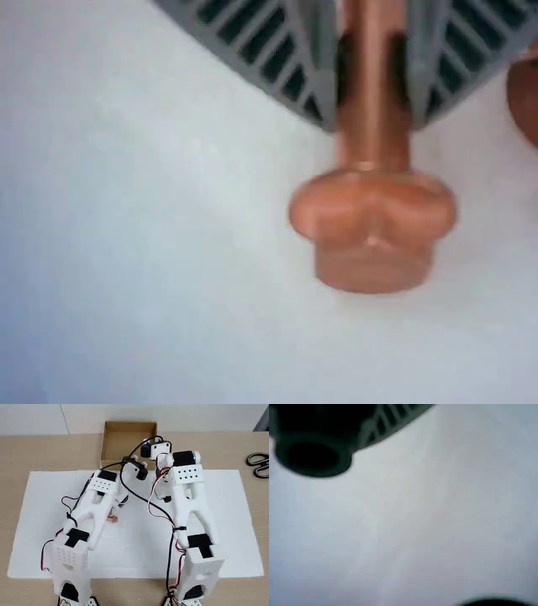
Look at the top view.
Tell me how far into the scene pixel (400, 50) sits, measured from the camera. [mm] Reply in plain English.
Pixel (400, 50) sits 86 mm from the camera.
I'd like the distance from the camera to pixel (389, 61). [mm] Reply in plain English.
Looking through the camera, pixel (389, 61) is about 85 mm away.
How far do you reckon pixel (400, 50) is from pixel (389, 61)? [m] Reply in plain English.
A straight line from pixel (400, 50) to pixel (389, 61) would be 0.003 m long.
